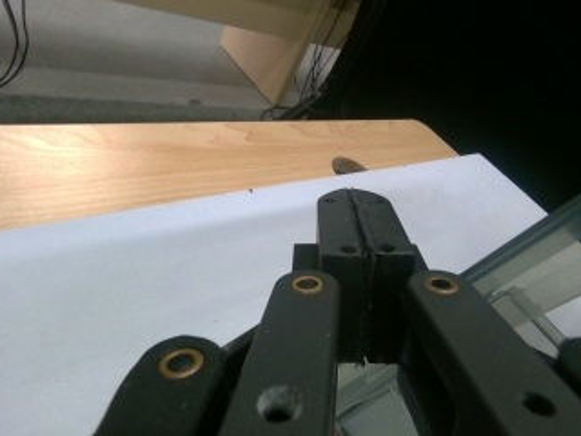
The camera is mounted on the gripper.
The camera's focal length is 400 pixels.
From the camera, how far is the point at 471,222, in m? The camera is separated from the point at 471,222 by 0.379 metres.
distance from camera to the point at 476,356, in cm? The camera sees the point at 476,356 at a depth of 5.3 centimetres.
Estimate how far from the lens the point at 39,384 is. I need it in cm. The point at 39,384 lies at roughly 14.8 centimetres from the camera.
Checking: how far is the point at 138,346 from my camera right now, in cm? Measured from the camera, the point at 138,346 is 17.1 centimetres away.
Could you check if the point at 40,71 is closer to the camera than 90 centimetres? no
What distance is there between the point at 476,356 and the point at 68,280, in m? A string stretched from the point at 476,356 to the point at 68,280 would measure 0.177 metres.
